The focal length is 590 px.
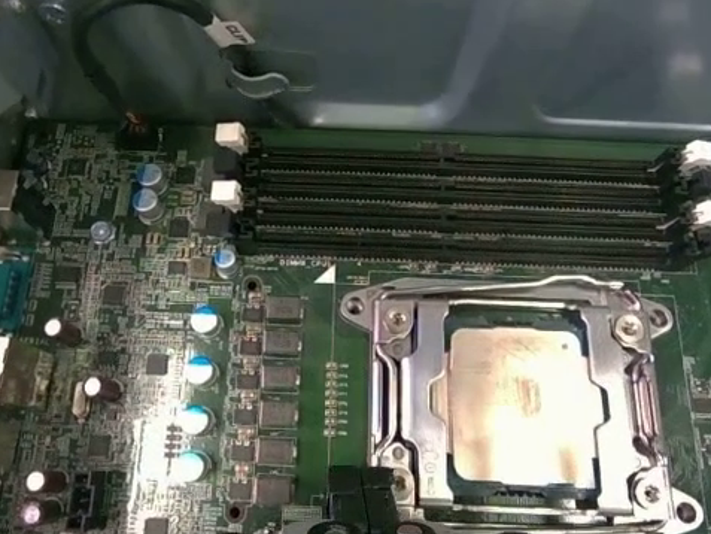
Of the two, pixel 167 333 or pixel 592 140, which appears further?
pixel 592 140

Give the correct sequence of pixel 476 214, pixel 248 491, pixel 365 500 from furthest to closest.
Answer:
pixel 476 214 → pixel 248 491 → pixel 365 500

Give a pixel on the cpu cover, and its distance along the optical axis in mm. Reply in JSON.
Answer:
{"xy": [640, 394], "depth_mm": 175}

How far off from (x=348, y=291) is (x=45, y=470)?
99 mm

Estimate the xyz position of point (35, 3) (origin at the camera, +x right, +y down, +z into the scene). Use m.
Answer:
(-0.081, -0.067, 0.144)

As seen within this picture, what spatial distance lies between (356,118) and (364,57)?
0.097 ft

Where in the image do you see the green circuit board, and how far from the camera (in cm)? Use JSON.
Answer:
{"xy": [297, 394], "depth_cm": 17.3}

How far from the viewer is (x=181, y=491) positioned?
0.163 m

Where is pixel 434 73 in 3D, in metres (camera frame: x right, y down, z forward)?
(0.024, -0.059, 0.181)

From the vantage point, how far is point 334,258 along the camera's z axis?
0.615ft

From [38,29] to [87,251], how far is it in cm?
6.7

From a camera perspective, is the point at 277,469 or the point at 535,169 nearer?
the point at 277,469

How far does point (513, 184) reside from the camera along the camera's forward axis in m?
0.198

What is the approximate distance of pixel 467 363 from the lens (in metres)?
0.173

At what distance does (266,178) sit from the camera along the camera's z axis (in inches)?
7.46

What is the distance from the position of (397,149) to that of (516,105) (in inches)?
1.59

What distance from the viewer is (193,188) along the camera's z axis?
0.632 ft

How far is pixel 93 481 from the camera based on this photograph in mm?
159

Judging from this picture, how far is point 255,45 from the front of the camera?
6.69 inches
